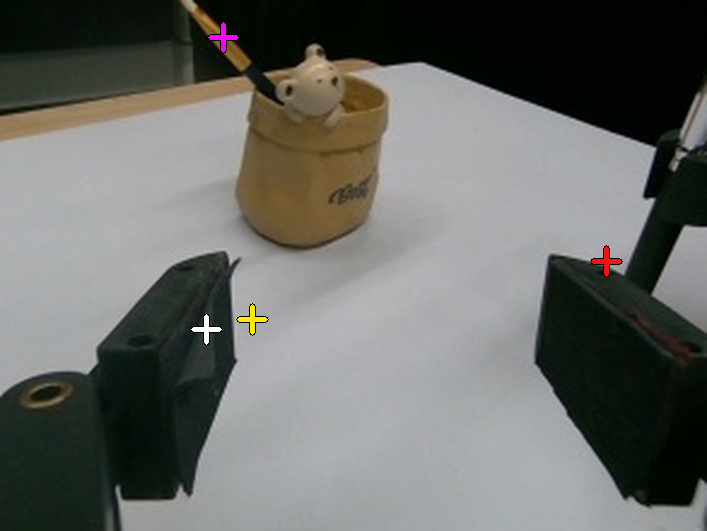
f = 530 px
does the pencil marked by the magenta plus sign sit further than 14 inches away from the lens no
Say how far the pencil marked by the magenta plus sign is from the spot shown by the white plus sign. approximately 8.2 inches
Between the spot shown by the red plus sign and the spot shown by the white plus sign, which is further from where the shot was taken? the spot shown by the red plus sign
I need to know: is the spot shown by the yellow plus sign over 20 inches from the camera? no
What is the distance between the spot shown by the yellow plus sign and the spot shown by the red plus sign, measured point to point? approximately 8.7 inches
